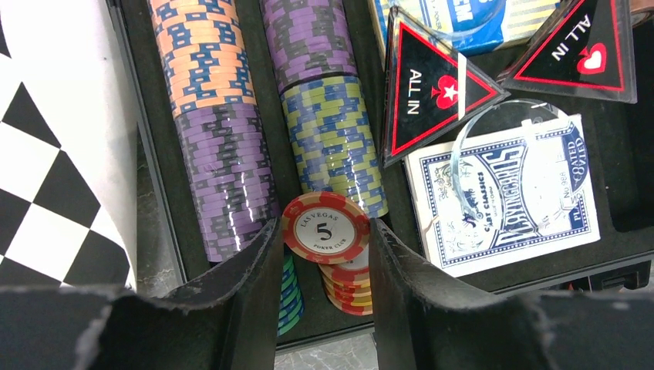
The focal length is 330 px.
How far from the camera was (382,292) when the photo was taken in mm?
98

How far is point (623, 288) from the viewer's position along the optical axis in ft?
0.62

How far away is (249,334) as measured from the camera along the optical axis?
71mm

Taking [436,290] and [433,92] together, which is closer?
[436,290]

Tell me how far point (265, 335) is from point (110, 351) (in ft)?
0.20

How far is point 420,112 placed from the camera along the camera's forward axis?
15.4 centimetres

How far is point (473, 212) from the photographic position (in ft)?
0.52

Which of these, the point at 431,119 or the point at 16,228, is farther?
the point at 16,228

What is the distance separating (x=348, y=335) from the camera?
0.541 feet

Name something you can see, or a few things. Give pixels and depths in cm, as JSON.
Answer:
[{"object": "red chip", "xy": [324, 220], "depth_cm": 14.5}, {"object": "cards", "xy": [507, 196], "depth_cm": 15.9}]

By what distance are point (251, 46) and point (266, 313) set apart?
0.12 m

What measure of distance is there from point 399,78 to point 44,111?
0.16 m

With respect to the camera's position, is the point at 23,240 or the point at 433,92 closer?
the point at 433,92

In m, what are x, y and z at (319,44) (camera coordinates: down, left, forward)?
(-0.062, 0.005, 0.144)

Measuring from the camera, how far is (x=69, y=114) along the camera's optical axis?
157 mm

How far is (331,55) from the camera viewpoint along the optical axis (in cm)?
14.6

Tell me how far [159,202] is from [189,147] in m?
0.03

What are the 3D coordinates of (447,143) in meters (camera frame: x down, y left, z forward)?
(-0.020, -0.056, 0.160)
